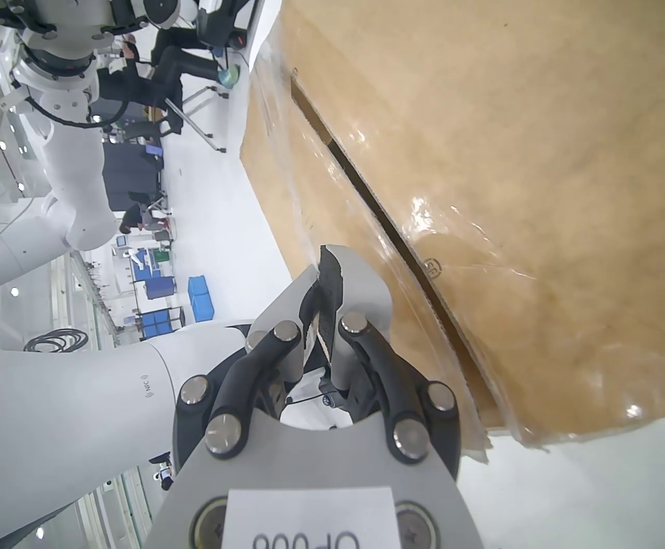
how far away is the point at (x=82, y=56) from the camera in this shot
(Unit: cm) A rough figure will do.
It's about 22 centimetres away.

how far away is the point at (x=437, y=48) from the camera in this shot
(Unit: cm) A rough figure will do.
It's about 9 centimetres away.

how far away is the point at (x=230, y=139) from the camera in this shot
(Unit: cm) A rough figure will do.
It's about 217 centimetres away.

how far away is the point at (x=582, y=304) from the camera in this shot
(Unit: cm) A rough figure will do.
It's about 7 centimetres away.

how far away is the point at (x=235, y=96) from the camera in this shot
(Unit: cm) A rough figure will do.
It's about 199 centimetres away.

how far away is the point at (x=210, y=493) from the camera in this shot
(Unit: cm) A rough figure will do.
It's about 4 centimetres away.

